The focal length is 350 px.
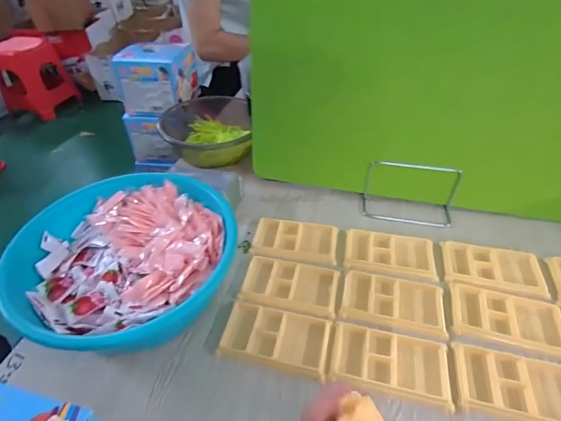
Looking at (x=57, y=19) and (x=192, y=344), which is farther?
(x=57, y=19)

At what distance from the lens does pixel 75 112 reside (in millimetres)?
2224

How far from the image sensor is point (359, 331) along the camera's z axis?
1.486 ft

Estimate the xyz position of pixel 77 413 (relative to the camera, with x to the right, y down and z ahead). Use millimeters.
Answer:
(-158, 158, 271)

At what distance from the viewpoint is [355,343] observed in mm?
444

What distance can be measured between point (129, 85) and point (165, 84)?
82 mm

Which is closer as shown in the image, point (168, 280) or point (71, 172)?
point (168, 280)

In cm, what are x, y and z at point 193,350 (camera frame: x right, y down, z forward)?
(-11.0, 17.7, 44.1)

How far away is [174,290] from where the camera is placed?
42.3 cm

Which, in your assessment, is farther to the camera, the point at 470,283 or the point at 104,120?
the point at 104,120

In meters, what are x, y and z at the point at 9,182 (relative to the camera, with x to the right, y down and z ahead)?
(-1.239, -0.126, 1.583)

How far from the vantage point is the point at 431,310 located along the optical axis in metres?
0.480

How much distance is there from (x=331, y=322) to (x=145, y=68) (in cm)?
68.2

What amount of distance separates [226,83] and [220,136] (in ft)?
1.620

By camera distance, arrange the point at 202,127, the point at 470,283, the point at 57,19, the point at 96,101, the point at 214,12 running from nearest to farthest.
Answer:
1. the point at 470,283
2. the point at 202,127
3. the point at 214,12
4. the point at 57,19
5. the point at 96,101

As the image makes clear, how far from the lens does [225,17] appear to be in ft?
3.320

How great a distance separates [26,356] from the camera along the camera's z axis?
43.5 cm

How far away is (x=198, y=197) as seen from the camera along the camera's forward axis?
529mm

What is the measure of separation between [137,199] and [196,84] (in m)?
0.500

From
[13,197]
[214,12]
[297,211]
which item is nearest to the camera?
[297,211]

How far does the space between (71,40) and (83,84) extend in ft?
0.838

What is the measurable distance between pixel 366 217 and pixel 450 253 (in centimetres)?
14.8

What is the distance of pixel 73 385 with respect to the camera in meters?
0.402
